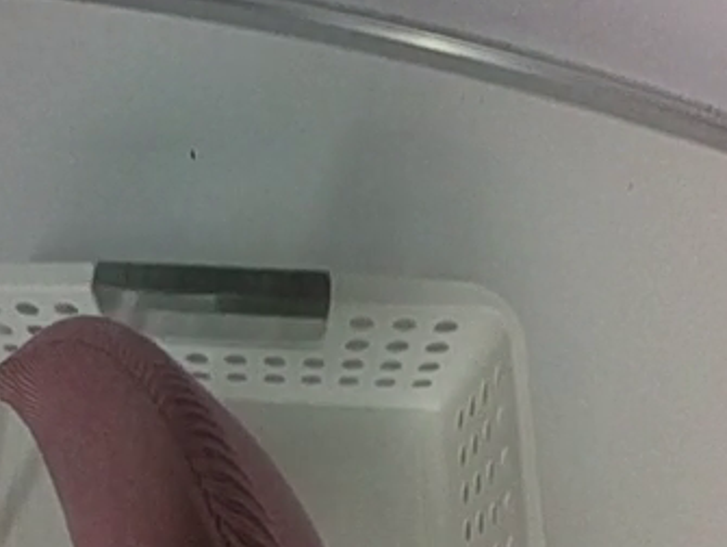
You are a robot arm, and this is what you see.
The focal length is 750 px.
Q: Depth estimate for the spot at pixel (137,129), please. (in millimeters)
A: around 372 millimeters
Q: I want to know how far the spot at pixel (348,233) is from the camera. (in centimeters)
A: around 35.4 centimeters
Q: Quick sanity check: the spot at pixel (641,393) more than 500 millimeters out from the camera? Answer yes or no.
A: no
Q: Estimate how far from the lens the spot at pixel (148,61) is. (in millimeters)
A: around 397 millimeters
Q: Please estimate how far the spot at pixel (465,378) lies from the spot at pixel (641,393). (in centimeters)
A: around 10.4 centimeters
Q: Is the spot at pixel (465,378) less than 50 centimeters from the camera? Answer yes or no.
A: yes
